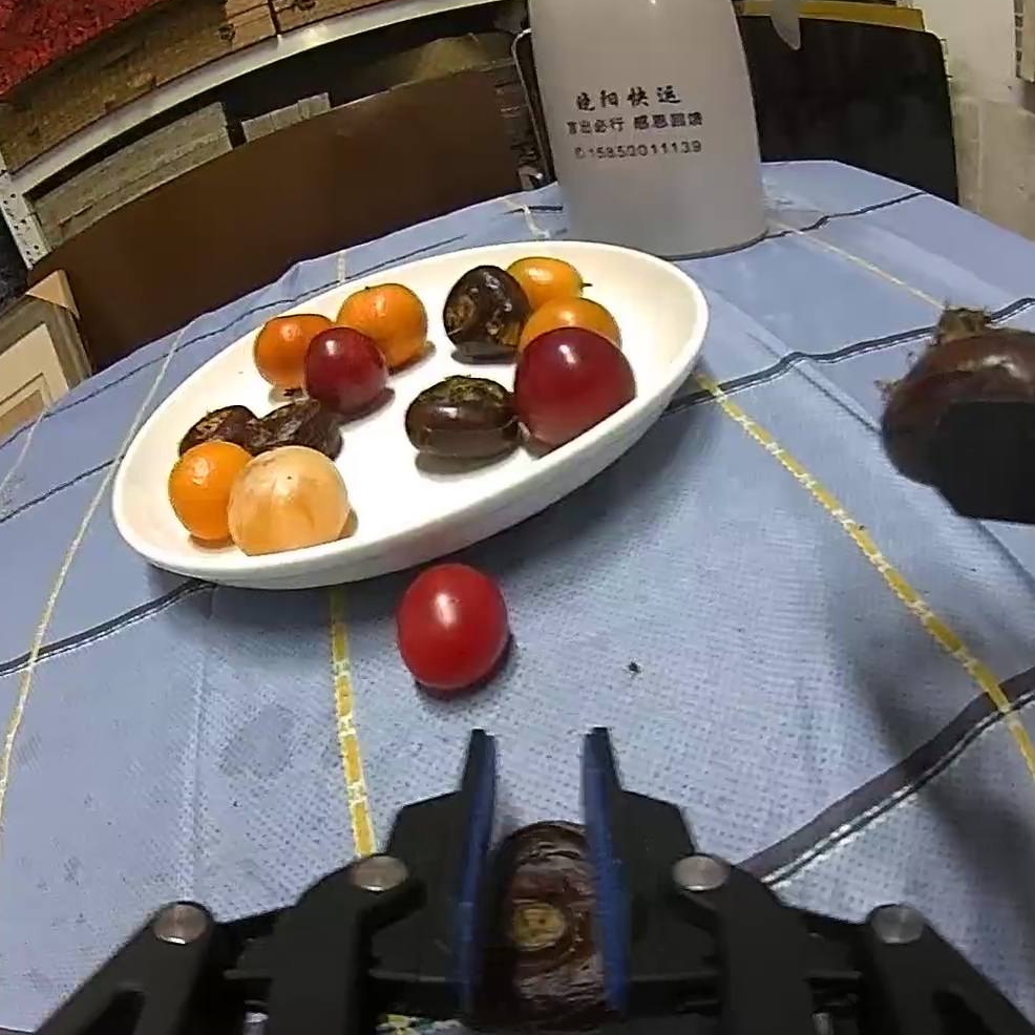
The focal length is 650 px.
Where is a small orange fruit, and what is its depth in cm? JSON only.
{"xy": [198, 486], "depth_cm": 20.3}
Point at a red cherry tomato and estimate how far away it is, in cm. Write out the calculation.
Location: (449, 624)
Opposite edges: (438, 564), (465, 687)
Size in pixels = √((465 − 438)² + (687 − 564)²) = 126 px
Physical size ≈ 3.1 cm
Depth = focal length × physical size ÷ size in pixels = 650 × 3.1 ÷ 126 = 16.0 cm
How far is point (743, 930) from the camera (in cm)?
6.7
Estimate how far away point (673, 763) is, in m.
0.142
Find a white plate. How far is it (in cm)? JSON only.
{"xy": [664, 311], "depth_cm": 24.9}
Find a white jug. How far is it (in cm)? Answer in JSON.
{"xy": [648, 111], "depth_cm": 28.9}
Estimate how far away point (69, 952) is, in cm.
12.9
